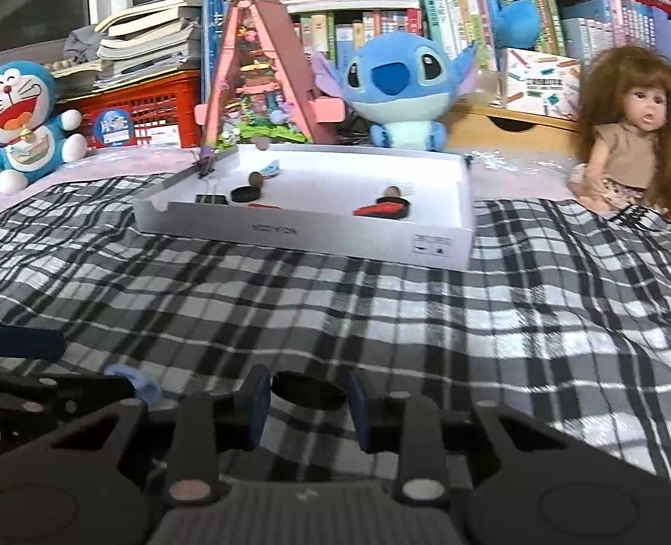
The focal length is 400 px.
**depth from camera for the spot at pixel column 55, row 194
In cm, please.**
46.3

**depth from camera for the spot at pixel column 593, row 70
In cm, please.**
39.6

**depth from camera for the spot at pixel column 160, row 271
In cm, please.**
29.3

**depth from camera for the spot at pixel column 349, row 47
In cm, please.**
57.1

